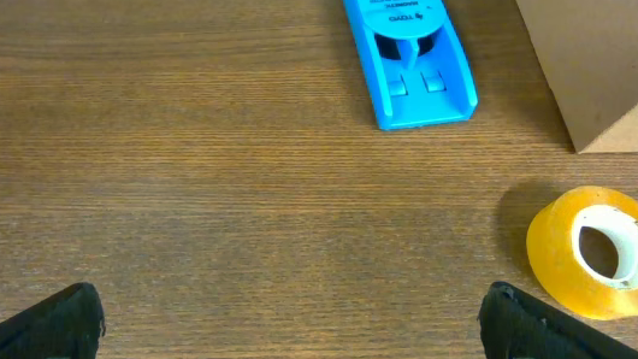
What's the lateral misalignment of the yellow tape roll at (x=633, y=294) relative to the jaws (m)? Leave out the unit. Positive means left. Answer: -0.140
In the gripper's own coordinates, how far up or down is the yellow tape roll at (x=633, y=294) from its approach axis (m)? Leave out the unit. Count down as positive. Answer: 0.046
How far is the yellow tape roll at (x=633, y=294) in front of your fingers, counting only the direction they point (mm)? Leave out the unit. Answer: 49
